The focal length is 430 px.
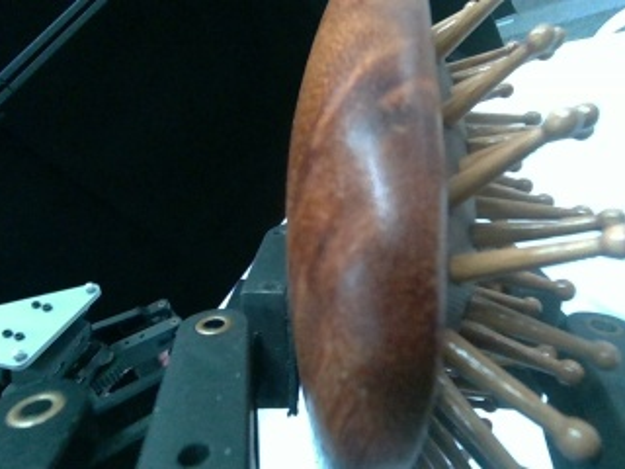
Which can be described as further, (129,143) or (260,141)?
(260,141)

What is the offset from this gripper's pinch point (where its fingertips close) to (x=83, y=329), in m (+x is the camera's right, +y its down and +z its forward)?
(-0.170, 0.057, 0.183)

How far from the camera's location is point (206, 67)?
114.4 centimetres

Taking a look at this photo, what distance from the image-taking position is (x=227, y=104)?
120.2cm

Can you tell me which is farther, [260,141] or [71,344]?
[260,141]

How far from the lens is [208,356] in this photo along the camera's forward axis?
6.9 cm

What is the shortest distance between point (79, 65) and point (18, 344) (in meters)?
0.928

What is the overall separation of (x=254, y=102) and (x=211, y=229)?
39.1 centimetres

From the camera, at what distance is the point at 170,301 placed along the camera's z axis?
1.260m

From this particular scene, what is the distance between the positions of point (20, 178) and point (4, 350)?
89.5 centimetres

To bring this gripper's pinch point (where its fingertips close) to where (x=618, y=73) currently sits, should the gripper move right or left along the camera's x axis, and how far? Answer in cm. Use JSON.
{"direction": "right", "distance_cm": 25.9}

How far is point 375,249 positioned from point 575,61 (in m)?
0.471

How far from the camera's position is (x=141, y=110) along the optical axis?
3.587ft

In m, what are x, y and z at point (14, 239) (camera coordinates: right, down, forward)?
(-0.677, 0.011, 1.010)

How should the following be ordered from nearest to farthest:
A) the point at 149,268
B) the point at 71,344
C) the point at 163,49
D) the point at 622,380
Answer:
1. the point at 622,380
2. the point at 71,344
3. the point at 163,49
4. the point at 149,268

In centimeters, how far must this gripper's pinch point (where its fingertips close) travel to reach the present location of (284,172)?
125.4

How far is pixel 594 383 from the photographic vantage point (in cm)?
6.0

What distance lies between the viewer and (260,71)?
1.227 meters

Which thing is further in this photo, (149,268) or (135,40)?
(149,268)

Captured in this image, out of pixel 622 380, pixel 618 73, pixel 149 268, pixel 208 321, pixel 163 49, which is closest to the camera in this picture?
pixel 622 380

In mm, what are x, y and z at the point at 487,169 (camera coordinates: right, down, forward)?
(26, -10, 61)

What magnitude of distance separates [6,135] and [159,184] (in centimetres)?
33.6

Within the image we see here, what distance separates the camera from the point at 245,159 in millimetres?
1271

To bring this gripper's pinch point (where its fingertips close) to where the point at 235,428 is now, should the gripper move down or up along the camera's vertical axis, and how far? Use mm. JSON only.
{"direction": "down", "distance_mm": 18}

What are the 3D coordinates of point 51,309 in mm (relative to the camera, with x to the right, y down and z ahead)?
(-165, 48, 280)

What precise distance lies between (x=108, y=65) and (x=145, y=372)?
0.946 m

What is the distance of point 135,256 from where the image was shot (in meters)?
1.182
